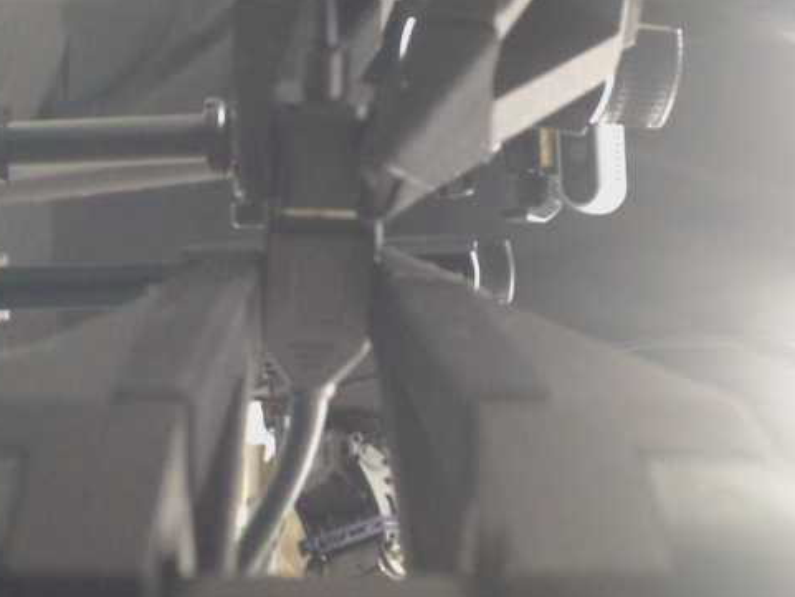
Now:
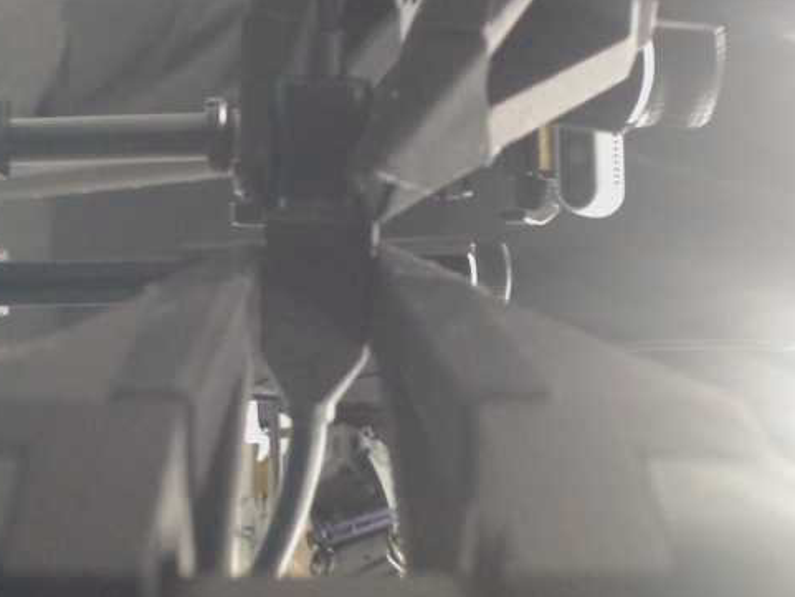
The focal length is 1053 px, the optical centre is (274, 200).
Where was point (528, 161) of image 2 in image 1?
[528, 158]
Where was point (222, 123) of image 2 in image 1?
[221, 124]
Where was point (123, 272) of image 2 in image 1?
[122, 272]
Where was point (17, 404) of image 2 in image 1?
on the gripper
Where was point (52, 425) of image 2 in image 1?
on the gripper
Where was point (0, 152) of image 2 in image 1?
out of view
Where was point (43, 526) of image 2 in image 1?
on the gripper
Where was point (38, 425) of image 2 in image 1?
on the gripper
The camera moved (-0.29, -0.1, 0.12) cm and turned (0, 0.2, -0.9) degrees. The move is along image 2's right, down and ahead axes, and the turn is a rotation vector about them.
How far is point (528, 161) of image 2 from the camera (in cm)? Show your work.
Match in image 1: (528, 158)
Lens distortion: small
Without the rotation = (528, 158) rotated by (0, -0.2, 0.9) degrees = (525, 162)
Shift in x = 525 - 528 = -3 px, too small to triangulate
Depth by eye ≈ 52.6 cm
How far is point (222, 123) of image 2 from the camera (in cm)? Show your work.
Match in image 1: (221, 124)
Lens distortion: small
Without the rotation = (221, 124) rotated by (0, -0.2, 0.9) degrees = (219, 123)
Shift in x = 219 - 222 = -3 px, too small to triangulate
Depth by eye ≈ 59.0 cm
